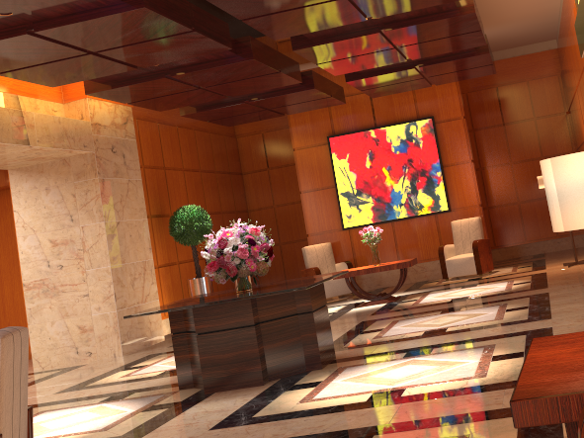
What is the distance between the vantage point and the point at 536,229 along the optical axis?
1719 cm

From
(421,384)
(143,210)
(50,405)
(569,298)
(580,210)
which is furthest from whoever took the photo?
(143,210)

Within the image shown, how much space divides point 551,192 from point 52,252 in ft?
32.8

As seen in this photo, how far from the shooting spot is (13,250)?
1439cm

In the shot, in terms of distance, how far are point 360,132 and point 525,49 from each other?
4166 mm

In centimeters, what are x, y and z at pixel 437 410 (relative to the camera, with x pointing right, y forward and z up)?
(86, 525, -113)

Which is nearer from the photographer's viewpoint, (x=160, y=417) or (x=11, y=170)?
(x=160, y=417)

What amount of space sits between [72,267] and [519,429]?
8.79m

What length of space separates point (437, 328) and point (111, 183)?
5.54 metres

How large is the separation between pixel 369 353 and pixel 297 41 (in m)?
3.89

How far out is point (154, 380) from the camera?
907 centimetres

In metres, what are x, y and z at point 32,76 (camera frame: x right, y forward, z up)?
(-2.73, 9.44, 1.51)

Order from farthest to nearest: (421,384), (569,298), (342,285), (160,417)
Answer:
(342,285)
(569,298)
(160,417)
(421,384)

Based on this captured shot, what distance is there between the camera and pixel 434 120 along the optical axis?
15467 mm

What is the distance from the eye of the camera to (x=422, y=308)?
11.0m

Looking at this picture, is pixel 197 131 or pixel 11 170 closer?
pixel 11 170

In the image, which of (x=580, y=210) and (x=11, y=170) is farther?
(x=11, y=170)

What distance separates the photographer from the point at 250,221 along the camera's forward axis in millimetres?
18808

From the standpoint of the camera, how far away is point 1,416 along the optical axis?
381 centimetres

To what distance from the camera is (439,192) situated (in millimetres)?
15461

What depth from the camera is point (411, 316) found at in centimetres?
1040

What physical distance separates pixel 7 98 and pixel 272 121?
8.28 m

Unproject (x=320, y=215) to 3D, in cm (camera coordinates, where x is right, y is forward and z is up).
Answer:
(53, 1613, 8)
